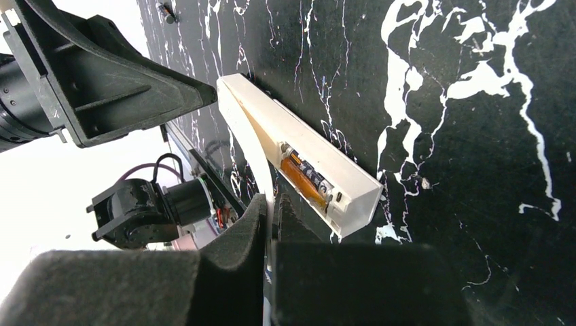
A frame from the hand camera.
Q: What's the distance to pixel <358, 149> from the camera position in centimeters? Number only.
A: 15
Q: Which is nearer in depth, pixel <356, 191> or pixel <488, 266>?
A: pixel <488, 266>
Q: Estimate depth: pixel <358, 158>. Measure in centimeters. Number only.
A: 15
